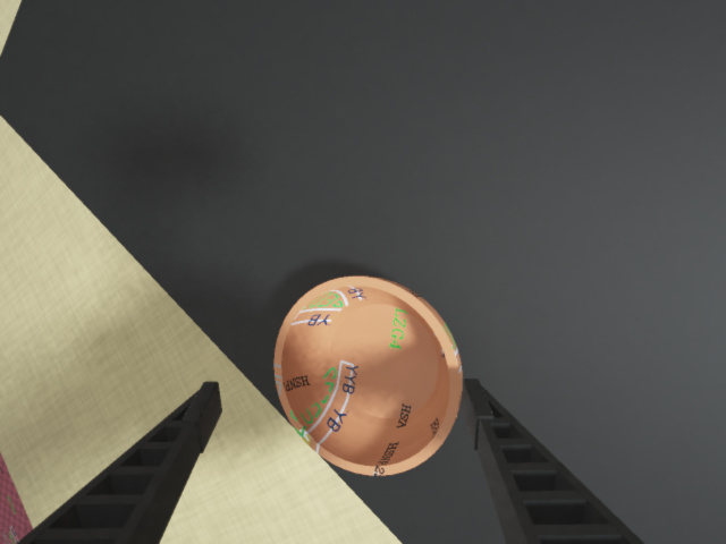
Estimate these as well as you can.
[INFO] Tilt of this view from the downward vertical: 23°
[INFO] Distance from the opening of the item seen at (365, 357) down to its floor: 26 millimeters
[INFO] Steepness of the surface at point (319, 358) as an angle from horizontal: 51°
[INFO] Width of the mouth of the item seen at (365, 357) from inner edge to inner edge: 75 millimeters
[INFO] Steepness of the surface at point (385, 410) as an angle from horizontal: 0°
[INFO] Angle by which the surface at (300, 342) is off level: 72°
